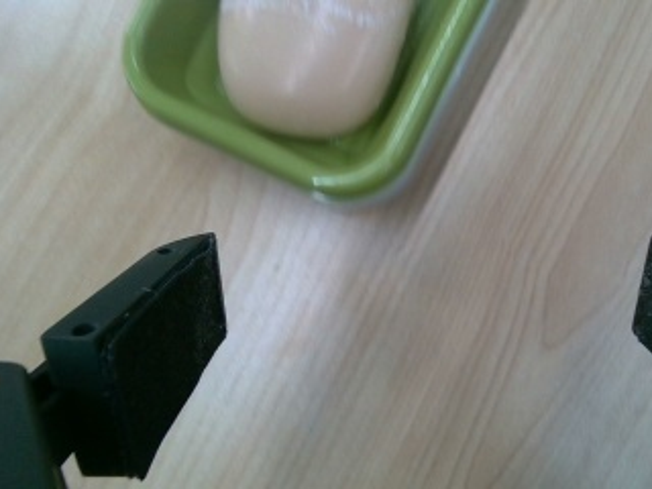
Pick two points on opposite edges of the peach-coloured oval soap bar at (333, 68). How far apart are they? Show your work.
Real size ≈ 5.2 cm
Endpoints: (221, 68), (394, 68)
Size in pixels = 394 - 221 = 173 px
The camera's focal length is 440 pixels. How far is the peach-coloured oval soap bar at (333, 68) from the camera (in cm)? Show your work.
Distance = focal length * real size / size in pixels = 440 * 5.2 / 173 = 13.2 cm
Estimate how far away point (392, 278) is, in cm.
15.4
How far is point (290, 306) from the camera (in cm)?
15.8
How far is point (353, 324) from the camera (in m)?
0.155
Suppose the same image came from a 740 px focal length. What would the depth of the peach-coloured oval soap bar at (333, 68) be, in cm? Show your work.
Distance = focal length * real size / size in pixels = 740 * 5.2 / 173 = 22.2 cm
